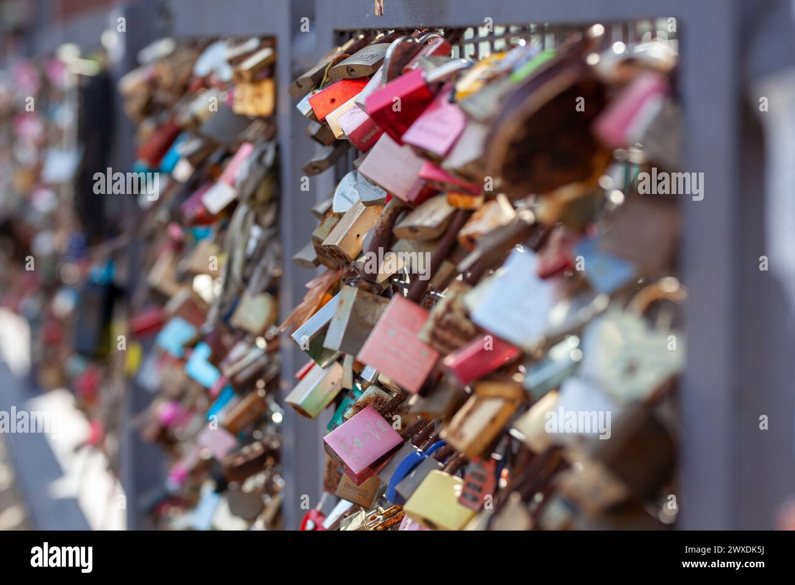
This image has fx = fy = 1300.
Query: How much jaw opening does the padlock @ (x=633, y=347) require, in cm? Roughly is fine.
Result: 5 cm or so.
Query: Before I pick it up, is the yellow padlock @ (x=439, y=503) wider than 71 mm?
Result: No.
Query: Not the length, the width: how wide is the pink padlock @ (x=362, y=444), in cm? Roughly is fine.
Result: It's about 4 cm across.
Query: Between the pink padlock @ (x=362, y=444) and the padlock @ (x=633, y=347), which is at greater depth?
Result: I'd go with the pink padlock.
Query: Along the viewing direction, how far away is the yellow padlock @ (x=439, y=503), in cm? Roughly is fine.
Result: About 75 cm from the camera.
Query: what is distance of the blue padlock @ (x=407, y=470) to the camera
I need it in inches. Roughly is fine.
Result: 31 in, roughly.
